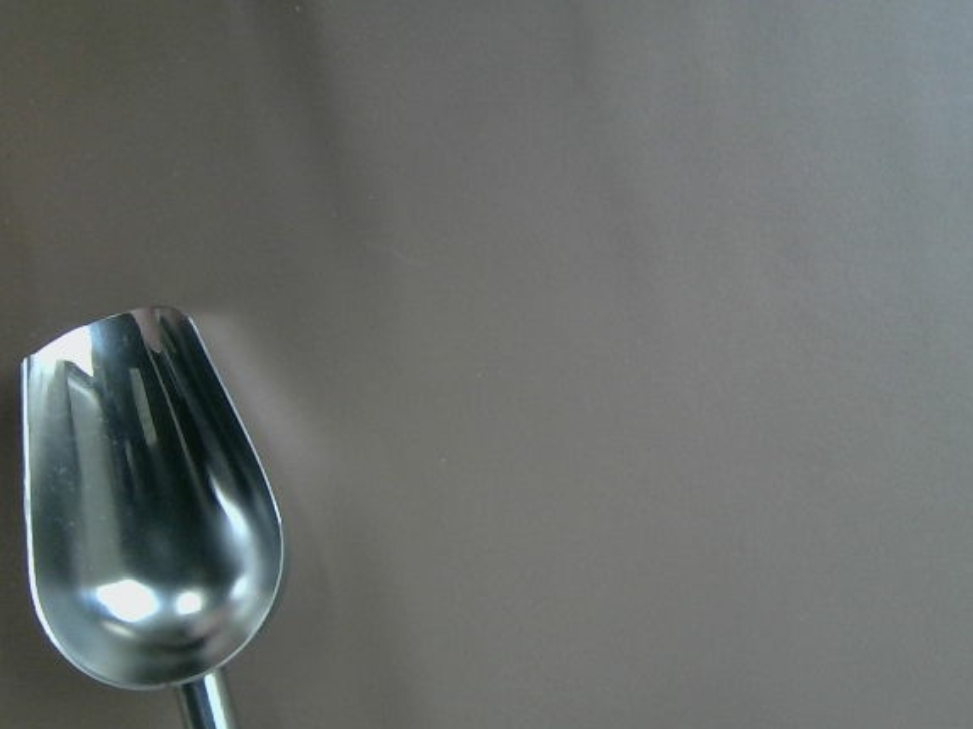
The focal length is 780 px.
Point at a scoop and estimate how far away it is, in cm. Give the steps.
Pixel: (153, 511)
Edge pixels: (30, 570), (284, 556)
Apparent span = sqrt((284 - 30)^2 + (570 - 556)^2) = 254 px
Physical span: about 9.6 cm
Depth = focal length * physical span / apparent span = 780 * 9.6 / 254 = 29.5 cm
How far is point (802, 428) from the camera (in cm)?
34.3
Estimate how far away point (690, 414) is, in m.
0.340
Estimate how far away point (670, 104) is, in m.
0.327
